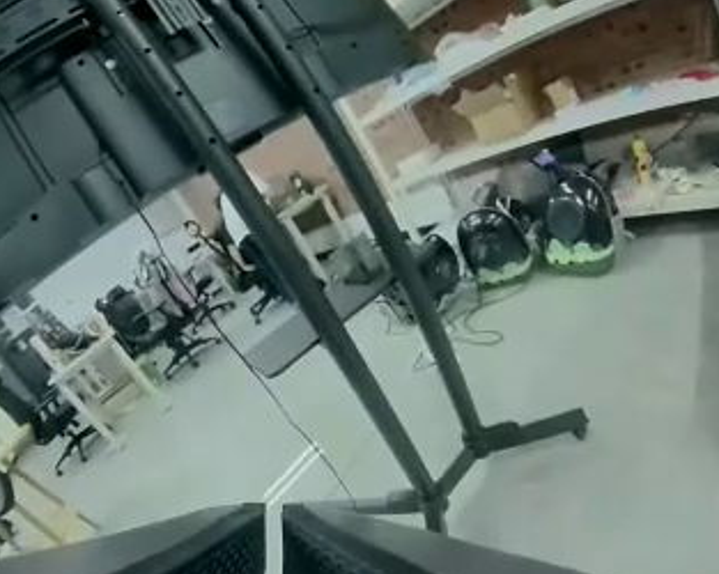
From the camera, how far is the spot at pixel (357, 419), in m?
1.352 m
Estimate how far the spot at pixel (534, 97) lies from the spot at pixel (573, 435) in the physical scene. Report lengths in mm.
1524 mm
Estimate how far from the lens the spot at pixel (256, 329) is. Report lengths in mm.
2993 mm
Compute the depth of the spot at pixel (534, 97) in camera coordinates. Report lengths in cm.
161.9 cm
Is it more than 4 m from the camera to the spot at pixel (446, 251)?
no
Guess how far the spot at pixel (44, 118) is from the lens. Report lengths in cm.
45.0 cm
